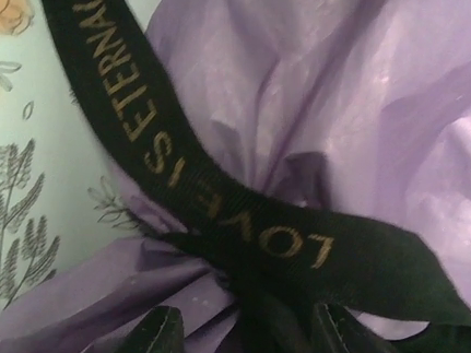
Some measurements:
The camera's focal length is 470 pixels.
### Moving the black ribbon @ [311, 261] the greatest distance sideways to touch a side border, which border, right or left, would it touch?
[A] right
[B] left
B

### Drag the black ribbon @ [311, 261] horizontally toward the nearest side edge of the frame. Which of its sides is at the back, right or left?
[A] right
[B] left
B

